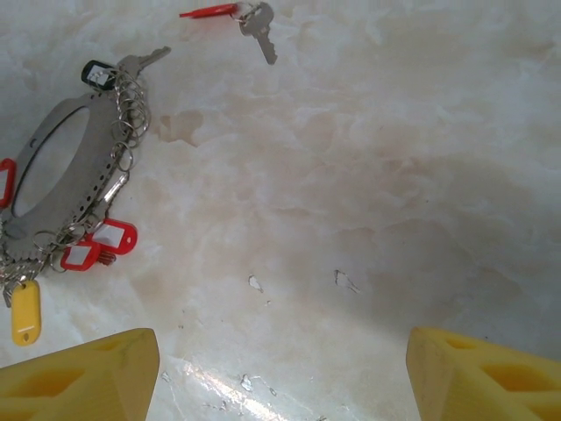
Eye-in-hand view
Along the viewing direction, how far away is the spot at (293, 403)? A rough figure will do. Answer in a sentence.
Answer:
The picture puts the spot at (293, 403) at a depth of 7 inches.
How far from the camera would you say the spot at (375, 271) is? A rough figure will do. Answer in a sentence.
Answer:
The spot at (375, 271) appears at a camera distance of 7 inches.
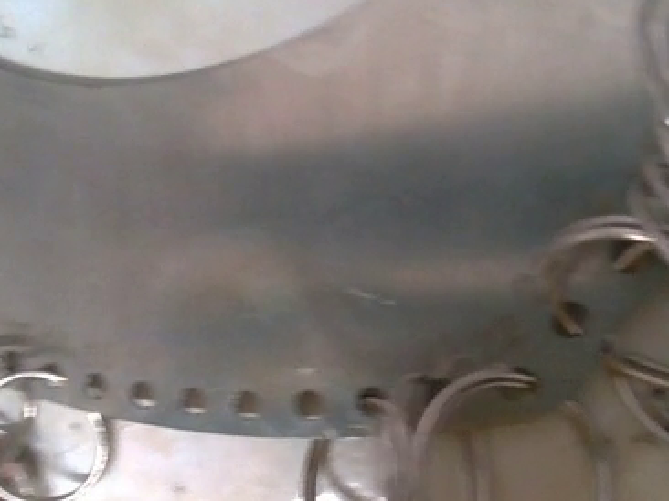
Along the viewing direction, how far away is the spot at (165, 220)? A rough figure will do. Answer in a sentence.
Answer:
The picture puts the spot at (165, 220) at a depth of 4 inches.
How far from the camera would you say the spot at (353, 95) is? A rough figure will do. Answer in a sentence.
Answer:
The spot at (353, 95) appears at a camera distance of 4 inches.
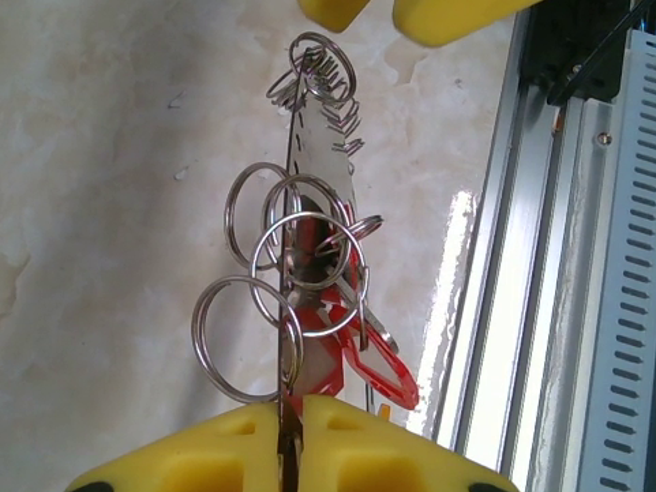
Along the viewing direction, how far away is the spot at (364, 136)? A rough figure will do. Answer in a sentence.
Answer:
The picture puts the spot at (364, 136) at a depth of 14 inches.
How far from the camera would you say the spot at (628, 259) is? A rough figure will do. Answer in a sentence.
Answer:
The spot at (628, 259) appears at a camera distance of 15 inches.
